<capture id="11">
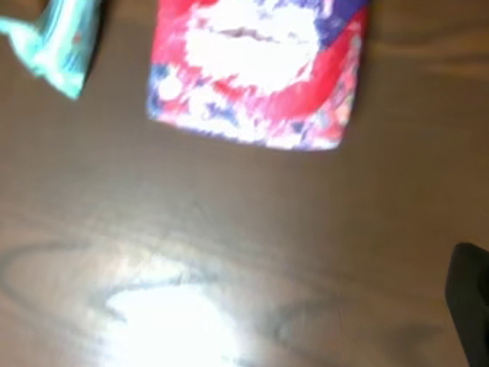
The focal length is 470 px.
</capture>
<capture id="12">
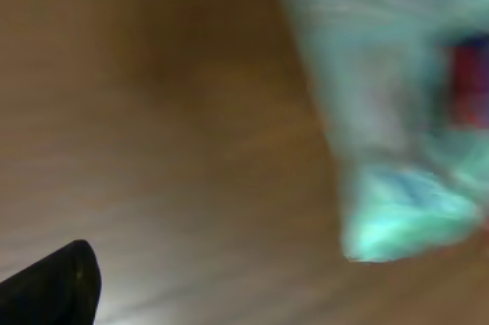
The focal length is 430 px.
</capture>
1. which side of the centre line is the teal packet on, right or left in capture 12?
right
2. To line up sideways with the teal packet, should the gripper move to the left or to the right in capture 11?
left
